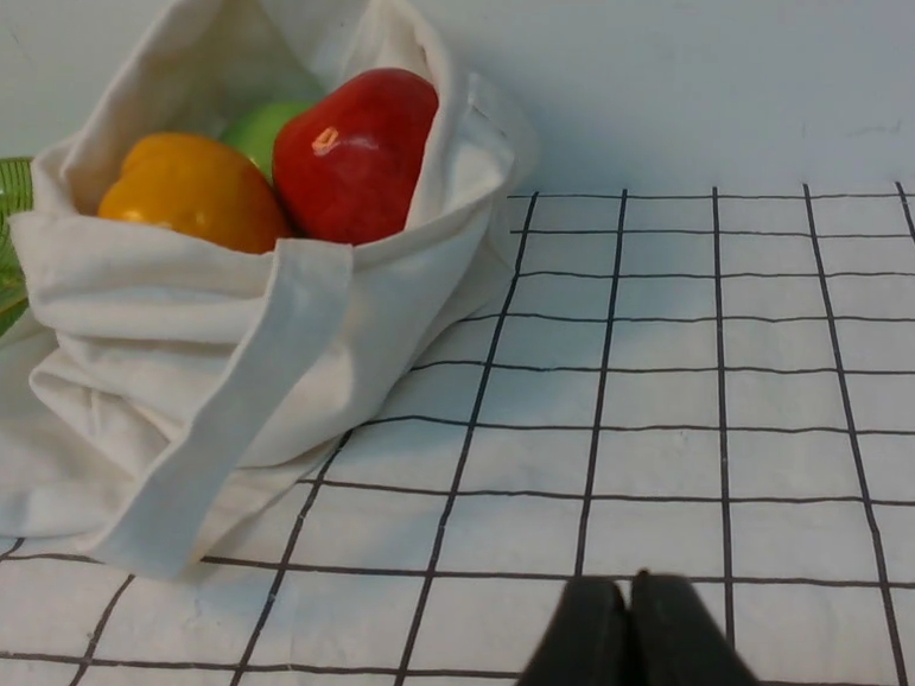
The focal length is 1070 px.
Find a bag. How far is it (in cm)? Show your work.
Location: (166, 323)
Edges: (0, 537), (436, 32)
Span in pixels = √((436 − 0)² + (537 − 32)²) = 667 px
True span ≈ 25.4 cm
Distance from the camera = focal length × true span / span in pixels = 1070 × 25.4 / 667 = 40.7 cm
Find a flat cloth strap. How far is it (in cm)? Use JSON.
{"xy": [224, 417], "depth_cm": 31.8}
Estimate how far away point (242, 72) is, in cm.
49.9
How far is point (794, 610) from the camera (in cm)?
33.6
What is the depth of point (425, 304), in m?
0.41
